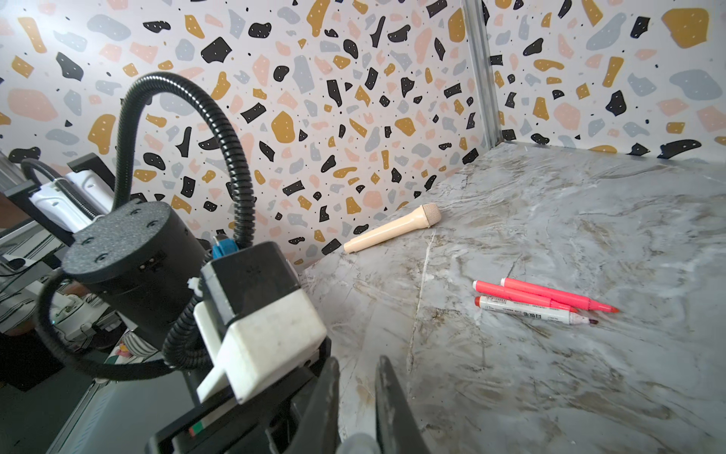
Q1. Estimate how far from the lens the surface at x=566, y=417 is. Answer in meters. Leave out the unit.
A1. 0.246

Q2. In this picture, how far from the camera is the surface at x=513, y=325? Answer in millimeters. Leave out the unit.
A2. 332

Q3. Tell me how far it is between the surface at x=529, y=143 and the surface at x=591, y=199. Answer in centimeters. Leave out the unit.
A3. 29.4

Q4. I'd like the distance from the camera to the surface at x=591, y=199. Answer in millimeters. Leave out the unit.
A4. 434

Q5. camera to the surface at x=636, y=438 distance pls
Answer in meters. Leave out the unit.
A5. 0.219

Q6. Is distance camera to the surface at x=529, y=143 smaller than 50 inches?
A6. yes

